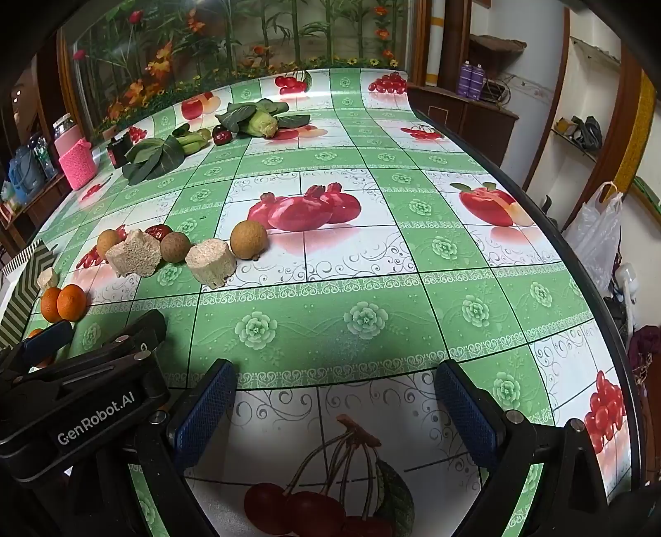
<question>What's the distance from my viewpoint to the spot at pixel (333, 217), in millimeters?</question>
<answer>185 millimeters.</answer>
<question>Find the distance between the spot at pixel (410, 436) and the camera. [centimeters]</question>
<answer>I'd estimate 9.5 centimeters.</answer>
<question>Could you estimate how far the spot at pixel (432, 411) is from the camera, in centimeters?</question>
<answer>The camera is 10.2 centimeters from the spot at pixel (432, 411).</answer>
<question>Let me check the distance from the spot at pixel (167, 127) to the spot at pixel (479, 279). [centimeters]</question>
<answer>About 61.4 centimeters apart.</answer>
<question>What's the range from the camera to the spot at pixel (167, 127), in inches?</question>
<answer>14.7 inches from the camera.</answer>
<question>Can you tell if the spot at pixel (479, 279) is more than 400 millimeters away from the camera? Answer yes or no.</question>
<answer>no</answer>
